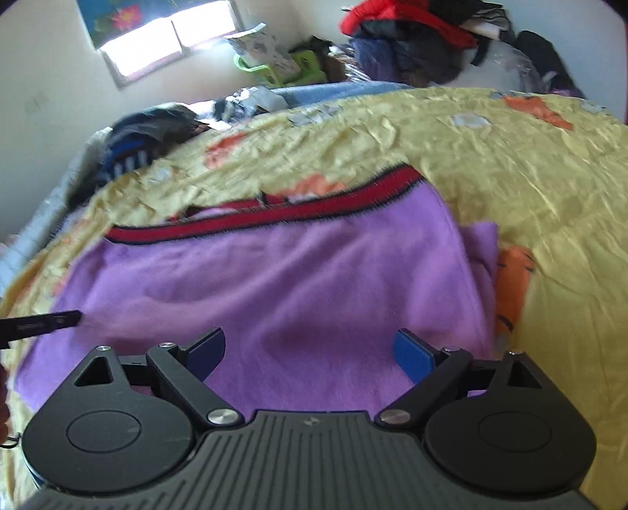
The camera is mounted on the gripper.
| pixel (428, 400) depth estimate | 6.2 centimeters |
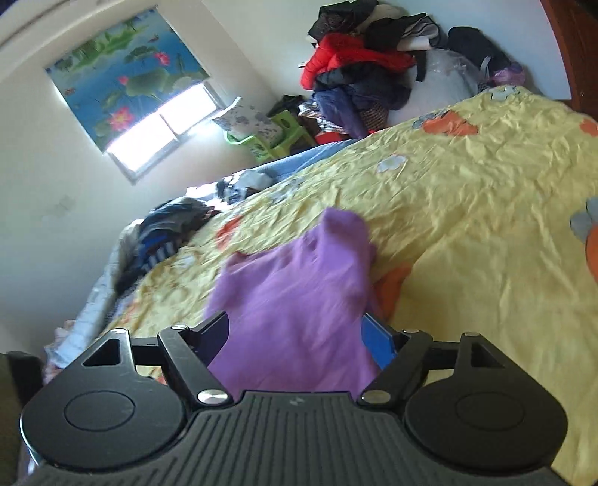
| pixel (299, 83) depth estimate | 231.5 centimeters |
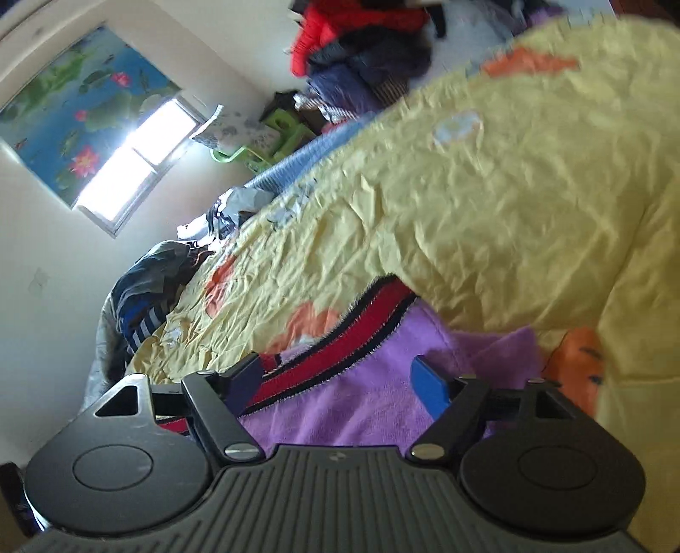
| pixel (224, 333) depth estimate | 38.3 centimeters |
